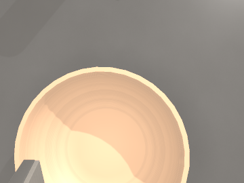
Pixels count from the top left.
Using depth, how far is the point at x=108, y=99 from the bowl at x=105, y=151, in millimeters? 39
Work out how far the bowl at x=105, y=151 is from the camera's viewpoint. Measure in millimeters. 174
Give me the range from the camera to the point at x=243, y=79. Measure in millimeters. 177
